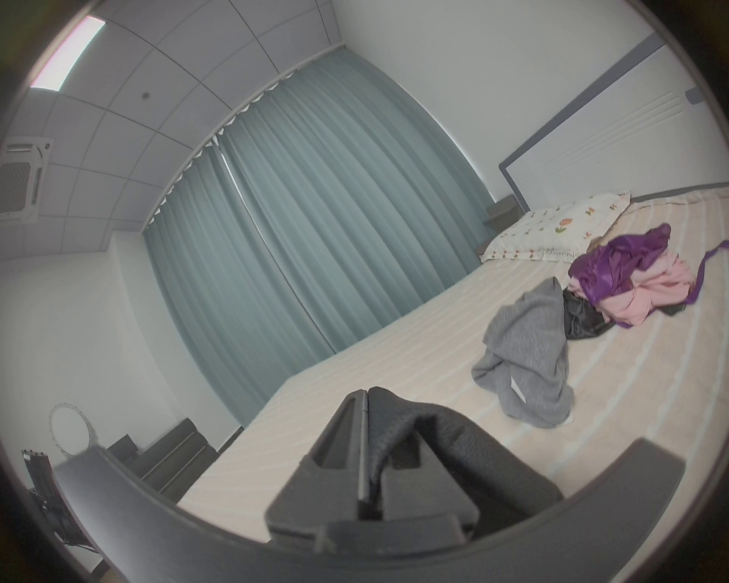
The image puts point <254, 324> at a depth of 1.59 m.
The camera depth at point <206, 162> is 1.46 m.
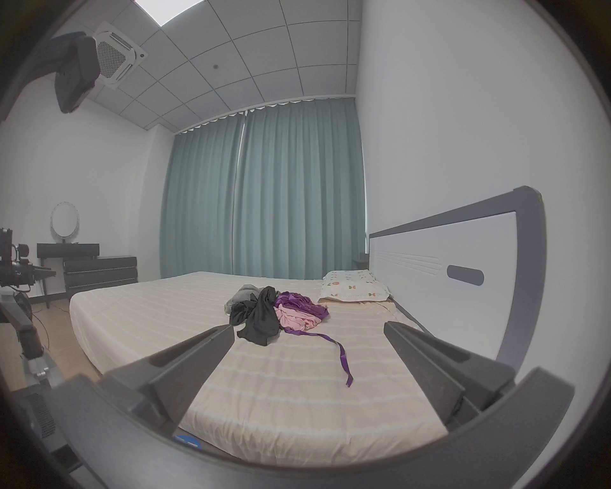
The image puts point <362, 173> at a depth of 1.85 m.
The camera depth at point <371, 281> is 1.04 m.
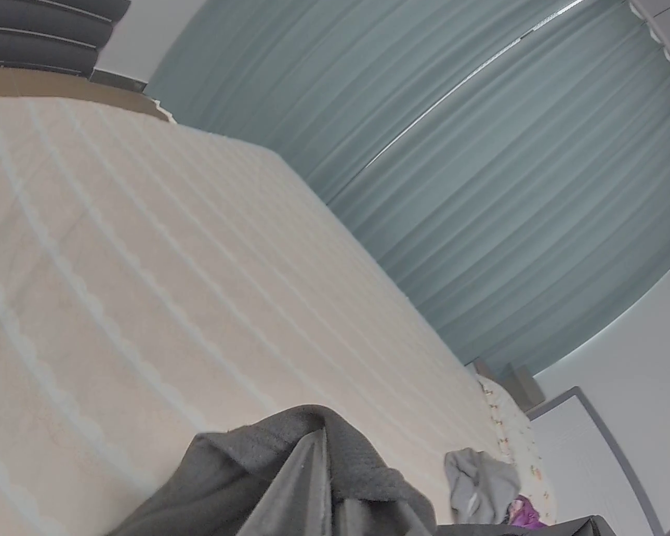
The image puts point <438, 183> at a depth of 1.34 m.
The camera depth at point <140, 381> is 0.19 m.
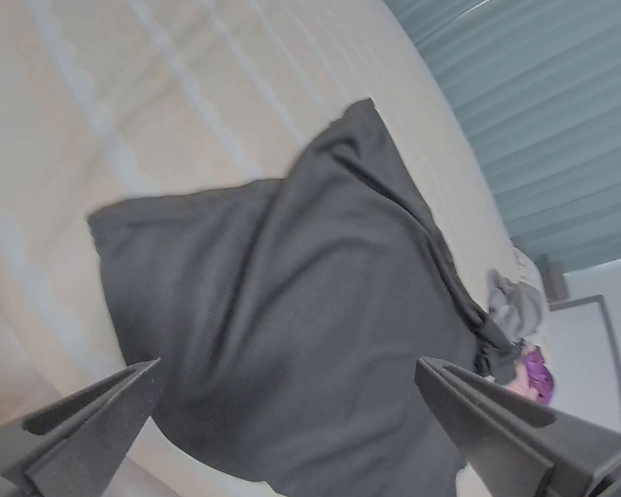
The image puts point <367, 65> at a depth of 0.43 m.
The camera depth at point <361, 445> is 0.20 m.
